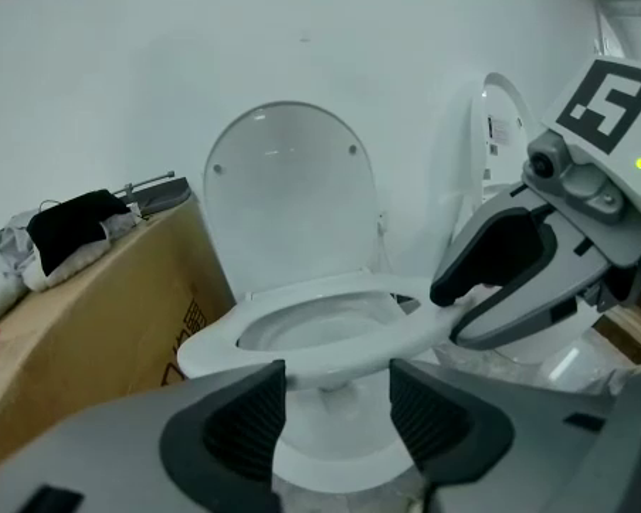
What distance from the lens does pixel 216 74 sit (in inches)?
17.59

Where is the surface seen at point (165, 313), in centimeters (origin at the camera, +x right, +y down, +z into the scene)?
(-28.3, 10.4, 33.9)

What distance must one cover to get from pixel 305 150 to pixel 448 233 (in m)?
0.739

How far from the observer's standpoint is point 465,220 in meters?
0.730

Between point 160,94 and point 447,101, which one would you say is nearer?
point 160,94

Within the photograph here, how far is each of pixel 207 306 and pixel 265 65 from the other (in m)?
0.669

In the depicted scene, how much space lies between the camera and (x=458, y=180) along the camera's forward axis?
2.383 feet

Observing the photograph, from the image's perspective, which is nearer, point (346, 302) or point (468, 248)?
point (468, 248)

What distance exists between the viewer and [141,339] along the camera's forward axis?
0.842ft

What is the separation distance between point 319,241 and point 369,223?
12.3cm

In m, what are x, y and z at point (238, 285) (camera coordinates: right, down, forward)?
(-0.187, 0.067, 0.475)

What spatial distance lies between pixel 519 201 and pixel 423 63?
741 mm

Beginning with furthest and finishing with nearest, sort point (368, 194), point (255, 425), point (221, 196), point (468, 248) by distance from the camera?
point (368, 194) → point (221, 196) → point (468, 248) → point (255, 425)

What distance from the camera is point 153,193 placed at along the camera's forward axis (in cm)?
54.3

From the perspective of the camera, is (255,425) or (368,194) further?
(368,194)

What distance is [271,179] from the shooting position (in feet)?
1.326

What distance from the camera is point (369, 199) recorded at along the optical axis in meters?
0.459

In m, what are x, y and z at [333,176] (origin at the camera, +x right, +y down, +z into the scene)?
(0.027, -0.166, 0.426)

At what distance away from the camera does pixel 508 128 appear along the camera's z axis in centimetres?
57.3

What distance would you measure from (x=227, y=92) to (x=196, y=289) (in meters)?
0.529

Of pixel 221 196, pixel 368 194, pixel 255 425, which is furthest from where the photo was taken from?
pixel 368 194

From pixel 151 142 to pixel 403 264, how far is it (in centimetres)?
98.7

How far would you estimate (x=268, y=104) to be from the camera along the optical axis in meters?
0.348
